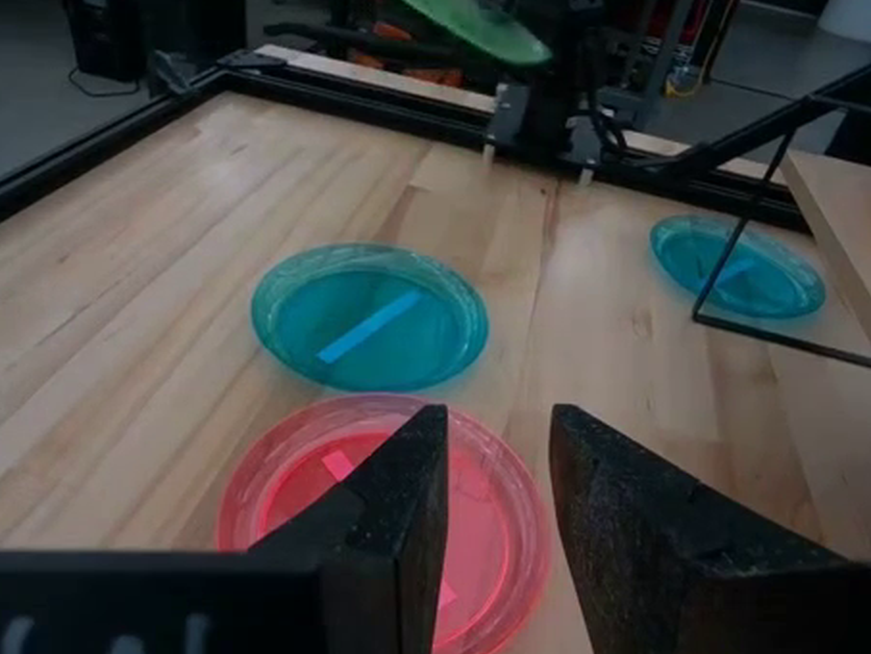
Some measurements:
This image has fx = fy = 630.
how far to the cyan plate @ (368, 316) from the fingertips
Give it in centimetres. Format: JSON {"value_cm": 32.2}
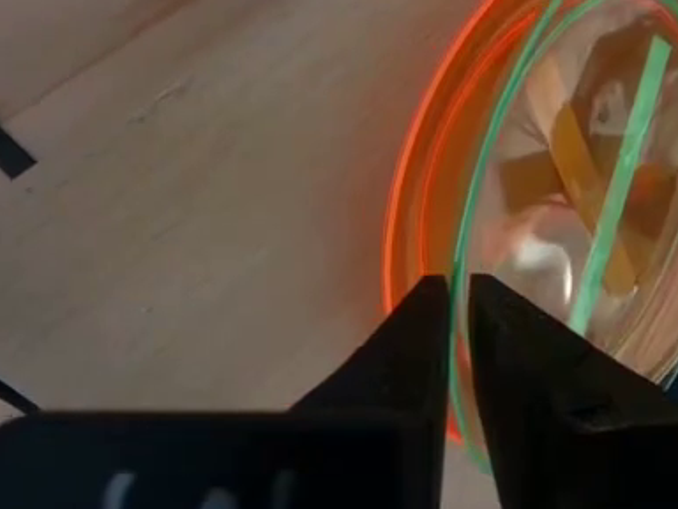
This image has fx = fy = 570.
how far to the green plate @ (618, 145) from the fingertips
Give it in centimetres. Format: JSON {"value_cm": 8.5}
